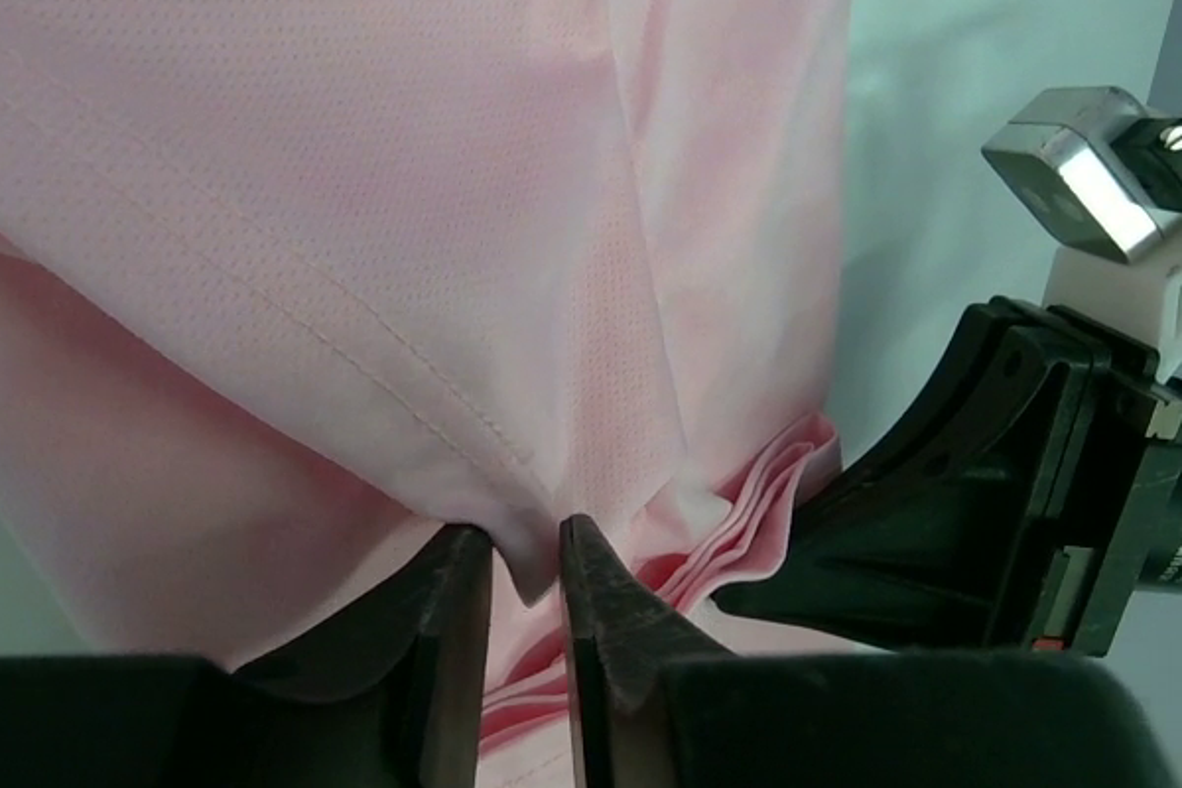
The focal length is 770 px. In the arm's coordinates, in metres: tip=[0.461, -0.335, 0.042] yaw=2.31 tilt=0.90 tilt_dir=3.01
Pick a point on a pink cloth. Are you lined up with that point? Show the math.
Pink cloth: at (326, 253)
Spot straight below the gripper: (526, 516)
Offset right in the image ~ -0.031 m
Offset up in the image ~ 0.052 m
Image right, in the arm's axes = (cos(yaw), sin(yaw)) = (cos(2.31), sin(2.31)) = (-0.674, 0.739)
Image up, in the arm's axes = (-sin(yaw), cos(yaw)) = (-0.739, -0.674)
Move = offset right * image right + offset up * image up = -0.031 * (-0.674, 0.739) + 0.052 * (-0.739, -0.674) = (-0.018, -0.058) m
Target = tip + move = (0.461, -0.335) + (-0.018, -0.058) = (0.443, -0.393) m
Length of the move = sqrt((-0.018)**2 + (-0.058)**2) = 0.061 m
Lined up (within 0.02 m)? 0.061 >= 0.02, so no
